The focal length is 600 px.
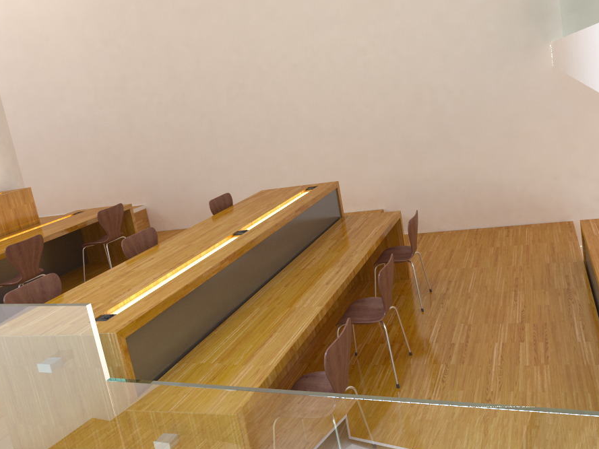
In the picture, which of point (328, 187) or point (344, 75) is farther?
point (344, 75)

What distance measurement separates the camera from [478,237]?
6051 millimetres

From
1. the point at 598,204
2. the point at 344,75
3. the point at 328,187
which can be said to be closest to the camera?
the point at 328,187

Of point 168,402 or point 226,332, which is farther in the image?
point 226,332

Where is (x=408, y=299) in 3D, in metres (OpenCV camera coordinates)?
(0.86, 0.59, 4.76)

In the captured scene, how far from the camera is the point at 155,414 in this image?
2.30 meters

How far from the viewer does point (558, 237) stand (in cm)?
559

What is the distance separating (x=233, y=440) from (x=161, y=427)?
325 mm

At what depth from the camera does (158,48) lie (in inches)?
282

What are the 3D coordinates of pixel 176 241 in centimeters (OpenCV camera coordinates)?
(-82, 11, 401)

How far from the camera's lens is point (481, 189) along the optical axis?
6.29 m

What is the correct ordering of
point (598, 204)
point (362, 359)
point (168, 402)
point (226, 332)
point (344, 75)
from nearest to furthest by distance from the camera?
point (168, 402) → point (226, 332) → point (362, 359) → point (598, 204) → point (344, 75)

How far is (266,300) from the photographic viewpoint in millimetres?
3465

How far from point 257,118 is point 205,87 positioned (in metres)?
0.75

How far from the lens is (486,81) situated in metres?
5.99

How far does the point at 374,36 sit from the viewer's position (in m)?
6.25

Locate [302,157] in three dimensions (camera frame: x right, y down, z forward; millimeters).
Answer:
(31, -778, 6886)

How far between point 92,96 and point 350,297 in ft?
15.3

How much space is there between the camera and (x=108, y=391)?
242 centimetres

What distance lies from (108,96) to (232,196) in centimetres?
209

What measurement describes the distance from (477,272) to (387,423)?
3.44 m

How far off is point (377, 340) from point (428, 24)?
3508 mm

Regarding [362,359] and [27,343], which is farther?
[362,359]
